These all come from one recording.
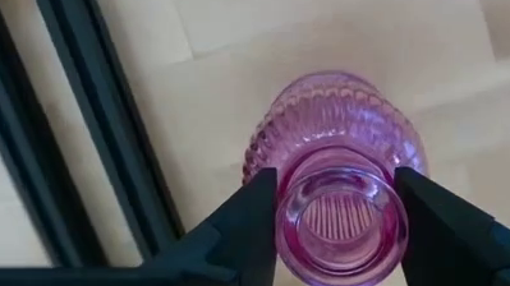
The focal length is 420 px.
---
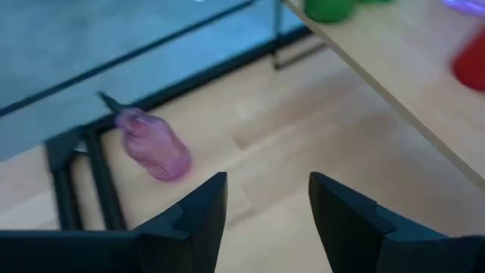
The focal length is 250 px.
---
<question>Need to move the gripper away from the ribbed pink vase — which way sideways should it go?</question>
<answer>right</answer>
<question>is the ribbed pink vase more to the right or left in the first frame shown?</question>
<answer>right</answer>
